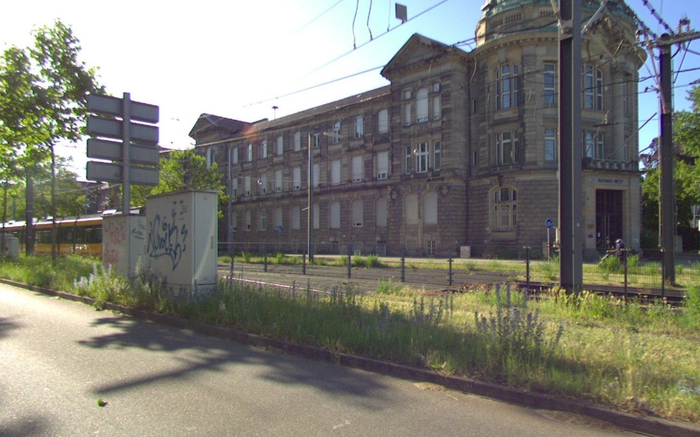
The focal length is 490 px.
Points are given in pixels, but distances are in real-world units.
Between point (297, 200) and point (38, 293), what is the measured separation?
45283 millimetres

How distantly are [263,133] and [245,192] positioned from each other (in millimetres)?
8496

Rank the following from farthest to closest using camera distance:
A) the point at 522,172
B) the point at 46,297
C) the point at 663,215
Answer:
1. the point at 522,172
2. the point at 663,215
3. the point at 46,297

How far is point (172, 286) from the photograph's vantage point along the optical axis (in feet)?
31.5

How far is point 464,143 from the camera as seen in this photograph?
140 ft

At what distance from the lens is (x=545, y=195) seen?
37.3 meters

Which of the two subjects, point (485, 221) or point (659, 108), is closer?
point (659, 108)

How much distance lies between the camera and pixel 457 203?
41.3 meters

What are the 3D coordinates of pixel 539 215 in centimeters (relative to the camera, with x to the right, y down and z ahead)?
(1465, -26, 3737)

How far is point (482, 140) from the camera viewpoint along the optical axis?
135 ft

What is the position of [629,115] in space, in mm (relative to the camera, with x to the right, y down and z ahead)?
(24036, -8629, 40990)

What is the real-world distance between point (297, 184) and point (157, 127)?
44996 mm

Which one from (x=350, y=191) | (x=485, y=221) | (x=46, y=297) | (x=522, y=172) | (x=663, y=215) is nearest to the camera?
(x=46, y=297)

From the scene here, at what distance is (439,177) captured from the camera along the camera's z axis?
42170mm

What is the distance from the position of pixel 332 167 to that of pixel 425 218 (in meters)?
15.0

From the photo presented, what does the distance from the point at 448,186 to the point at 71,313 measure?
3470cm

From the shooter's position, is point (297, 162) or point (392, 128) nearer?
point (392, 128)

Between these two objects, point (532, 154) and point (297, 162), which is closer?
point (532, 154)

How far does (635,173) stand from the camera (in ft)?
122

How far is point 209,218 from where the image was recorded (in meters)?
9.28

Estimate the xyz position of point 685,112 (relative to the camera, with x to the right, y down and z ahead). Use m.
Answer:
(43.29, -13.30, 60.98)

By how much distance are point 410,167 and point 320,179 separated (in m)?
13.8

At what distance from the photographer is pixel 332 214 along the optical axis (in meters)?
54.5
